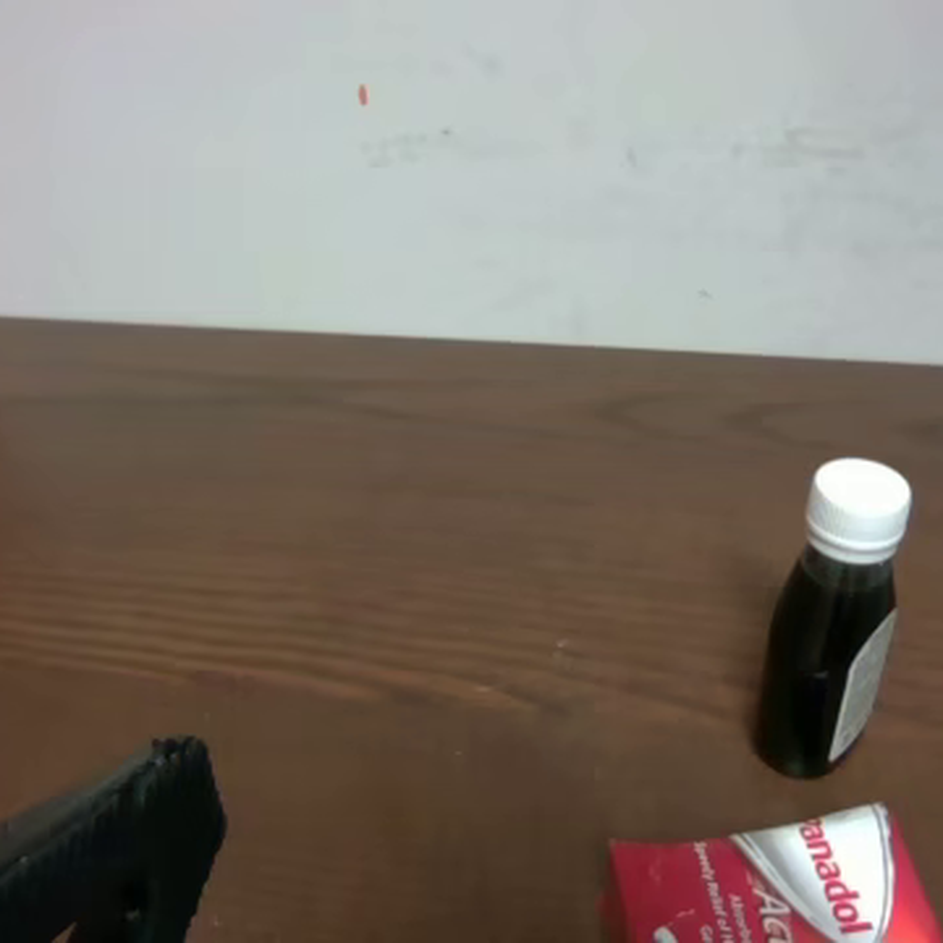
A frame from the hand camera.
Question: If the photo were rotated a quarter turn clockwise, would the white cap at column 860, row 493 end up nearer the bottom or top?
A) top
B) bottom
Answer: B

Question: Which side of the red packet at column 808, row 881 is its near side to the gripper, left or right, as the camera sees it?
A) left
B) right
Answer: A

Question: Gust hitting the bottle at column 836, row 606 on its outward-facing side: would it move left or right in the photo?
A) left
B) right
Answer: A

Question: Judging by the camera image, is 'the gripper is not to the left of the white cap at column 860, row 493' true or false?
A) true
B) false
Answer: B

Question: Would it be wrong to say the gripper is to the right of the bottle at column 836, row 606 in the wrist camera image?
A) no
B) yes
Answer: B

